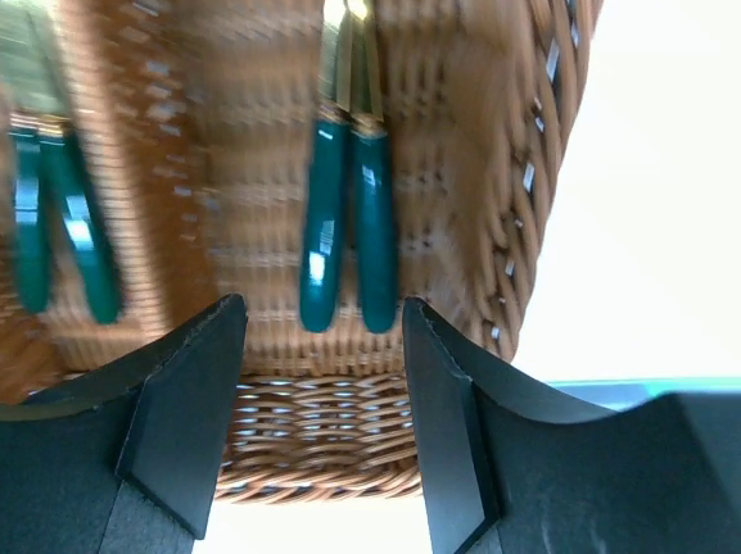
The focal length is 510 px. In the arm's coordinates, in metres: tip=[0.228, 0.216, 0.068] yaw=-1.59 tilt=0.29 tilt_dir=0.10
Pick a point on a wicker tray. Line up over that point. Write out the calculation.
Wicker tray: at (191, 33)
Going straight down, the gripper lands at: (328, 246)
Gap right in the image ≈ -0.040 m
Gap up in the image ≈ 0.068 m
Image right, in the arm's axes = (cos(yaw), sin(yaw)) = (cos(-1.59), sin(-1.59)) = (-0.019, -1.000)
Image up, in the arm's axes = (-sin(yaw), cos(yaw)) = (1.000, -0.019)
Move = gap right · image right + gap up · image up = -0.040 · (-0.019, -1.000) + 0.068 · (1.000, -0.019) = (0.069, 0.039) m
Target = tip + move = (0.228, 0.216) + (0.069, 0.039) = (0.297, 0.255) m
Distance to move = √(0.069² + 0.039²) = 0.079 m
Lined up to begin with (within 0.02 m)? 0.079 ≥ 0.02, so no
